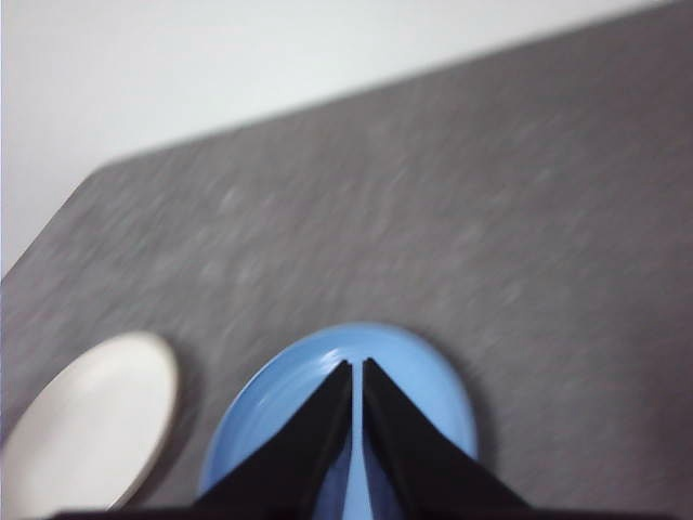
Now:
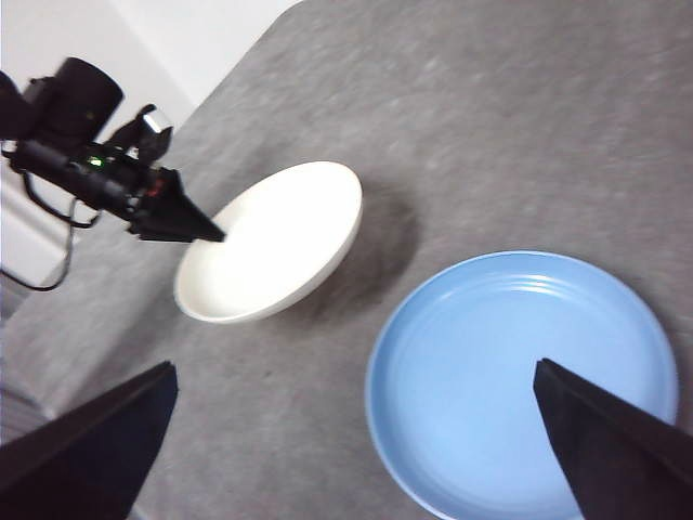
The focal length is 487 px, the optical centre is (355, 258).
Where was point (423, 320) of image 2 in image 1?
[252, 423]
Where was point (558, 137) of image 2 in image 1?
[341, 231]
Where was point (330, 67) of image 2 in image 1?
[137, 214]
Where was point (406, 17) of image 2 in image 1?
[203, 161]
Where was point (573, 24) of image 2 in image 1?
[337, 144]
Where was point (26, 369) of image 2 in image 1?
out of view
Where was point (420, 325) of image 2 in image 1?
[249, 429]
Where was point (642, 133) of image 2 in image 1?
[402, 215]
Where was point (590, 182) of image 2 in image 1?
[372, 261]
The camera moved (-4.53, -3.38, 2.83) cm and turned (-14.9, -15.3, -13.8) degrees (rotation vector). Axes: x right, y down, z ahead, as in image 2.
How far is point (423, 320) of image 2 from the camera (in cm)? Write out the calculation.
Same point in image 1: (252, 423)
Lens distortion: small
Corrected for the turn = (252, 423) rotated by (14.9, 15.3, 13.8) degrees = (366, 277)
Shift in x = 366 − 423 = -57 px
Pixels from centre = 366 − 355 = 11 px
Depth = (focal length × move right − pixels from centre × move ahead) ÷ shift = (487 × (-4.53) − 11 × 2.83) ÷ (-57) = (-2206.11 − 31.13) ÷ (-57) = -2237.24 ÷ (-57) = 39.2 cm
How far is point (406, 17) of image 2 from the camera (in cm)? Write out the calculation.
Same point in image 1: (203, 161)
Lens distortion: small
Corrected for the turn = (203, 161) rotated by (14.9, 15.3, 13.8) degrees = (374, 6)
Shift in x = 374 − 406 = -32 px
Pixels from centre = 374 − 355 = 19 px
Depth = (focal length × move right − pixels from centre × move ahead) ÷ shift = (487 × (-4.53) − 19 × 2.83) ÷ (-32) = (-2206.11 − 53.77) ÷ (-32) = -2259.88 ÷ (-32) = 70.6 cm
